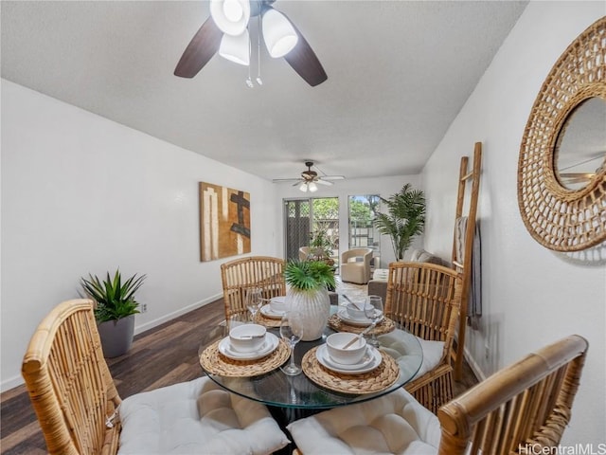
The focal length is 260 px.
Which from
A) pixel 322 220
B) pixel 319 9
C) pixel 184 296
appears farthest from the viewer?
pixel 322 220

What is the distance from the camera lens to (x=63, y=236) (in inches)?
95.1

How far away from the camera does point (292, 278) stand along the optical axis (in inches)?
48.4

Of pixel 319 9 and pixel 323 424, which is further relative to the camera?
pixel 319 9

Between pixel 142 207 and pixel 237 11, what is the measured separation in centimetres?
271

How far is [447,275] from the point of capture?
5.26ft

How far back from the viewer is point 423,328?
1.68 meters

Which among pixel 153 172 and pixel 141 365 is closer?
pixel 141 365

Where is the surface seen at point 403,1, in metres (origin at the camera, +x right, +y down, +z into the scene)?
(0.51, -1.15, 1.35)

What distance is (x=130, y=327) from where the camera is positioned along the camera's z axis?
8.52 feet

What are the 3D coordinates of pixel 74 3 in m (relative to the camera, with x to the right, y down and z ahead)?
(-1.19, -1.17, 1.38)

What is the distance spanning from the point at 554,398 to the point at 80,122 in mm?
3605

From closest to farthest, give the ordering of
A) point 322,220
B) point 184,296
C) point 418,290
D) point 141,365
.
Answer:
1. point 418,290
2. point 141,365
3. point 184,296
4. point 322,220

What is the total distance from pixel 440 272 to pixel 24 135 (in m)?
3.33

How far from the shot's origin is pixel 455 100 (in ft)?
7.94

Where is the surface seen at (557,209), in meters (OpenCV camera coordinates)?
(1.06, -0.08, 1.11)

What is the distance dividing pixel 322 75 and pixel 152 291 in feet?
10.3

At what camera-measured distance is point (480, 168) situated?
2037 mm

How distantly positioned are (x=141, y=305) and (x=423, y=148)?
14.2 feet

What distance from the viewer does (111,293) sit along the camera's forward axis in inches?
99.3

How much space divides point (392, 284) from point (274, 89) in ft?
5.92

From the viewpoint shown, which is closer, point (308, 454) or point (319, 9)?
point (308, 454)

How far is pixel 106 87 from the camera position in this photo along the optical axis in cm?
218
